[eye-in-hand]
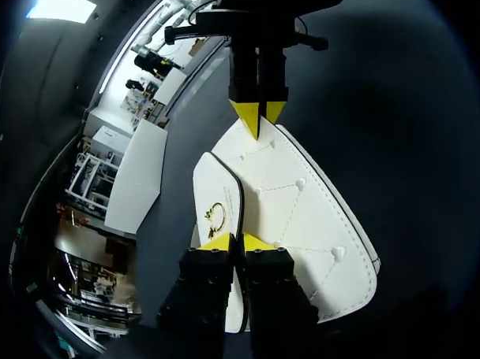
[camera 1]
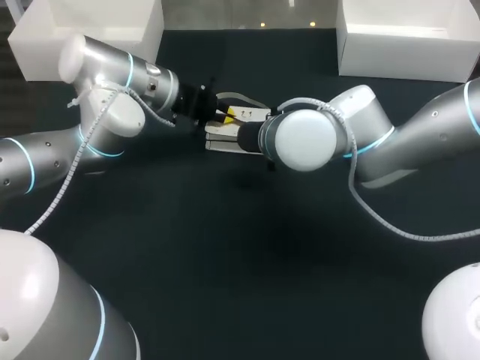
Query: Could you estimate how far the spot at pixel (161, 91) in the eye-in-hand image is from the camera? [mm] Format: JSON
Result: {"estimate_mm": 1238}
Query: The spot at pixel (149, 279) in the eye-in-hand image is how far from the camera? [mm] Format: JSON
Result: {"estimate_mm": 338}
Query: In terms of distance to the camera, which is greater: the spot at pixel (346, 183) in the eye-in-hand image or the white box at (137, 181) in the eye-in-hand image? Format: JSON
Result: {"estimate": "white box at (137, 181) in the eye-in-hand image"}
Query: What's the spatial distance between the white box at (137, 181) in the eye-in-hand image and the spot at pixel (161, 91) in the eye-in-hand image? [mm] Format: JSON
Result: {"estimate_mm": 1224}
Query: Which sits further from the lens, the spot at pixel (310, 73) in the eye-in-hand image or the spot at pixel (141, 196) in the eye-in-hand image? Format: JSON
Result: {"estimate": "spot at pixel (141, 196) in the eye-in-hand image"}
